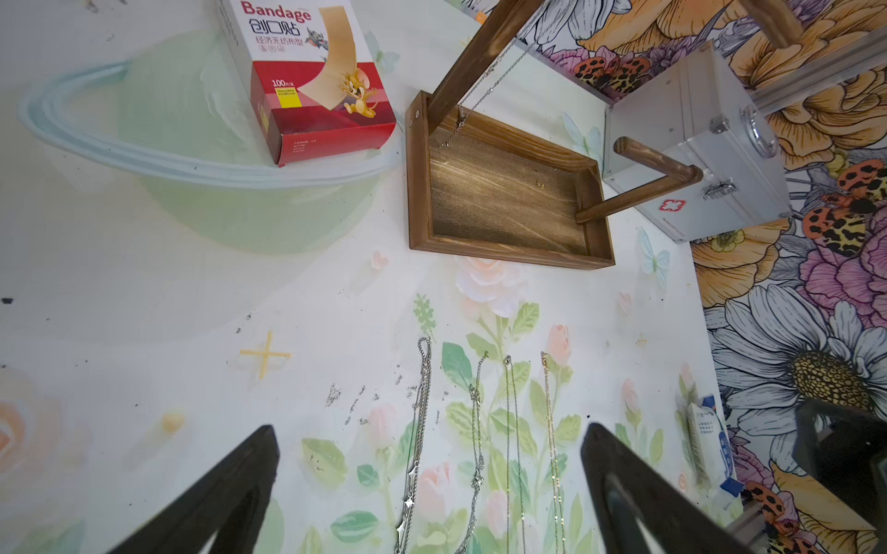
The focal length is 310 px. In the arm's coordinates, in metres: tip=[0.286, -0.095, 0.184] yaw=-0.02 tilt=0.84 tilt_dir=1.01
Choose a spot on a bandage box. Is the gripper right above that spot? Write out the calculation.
Bandage box: at (303, 60)
Spot straight below the gripper: (321, 381)
Offset right in the picture ≈ -0.039 m
Offset up in the picture ≈ 0.236 m
Picture right, in the arm's axes = (cos(yaw), sin(yaw)) = (cos(-0.02), sin(-0.02)) = (1.000, -0.020)
Picture up, in the arm's axes = (-sin(yaw), cos(yaw)) = (0.020, 1.000)
Move = offset right × picture right + offset up × picture up = -0.039 × (1.000, -0.020) + 0.236 × (0.020, 1.000) = (-0.034, 0.237) m
Goal = tip + move = (0.286, -0.095) + (-0.034, 0.237) = (0.252, 0.142) m
Distance to move = √((-0.034)² + 0.237²) = 0.239 m
Lined up (within 0.02 m)? 0.239 ≥ 0.02, so no
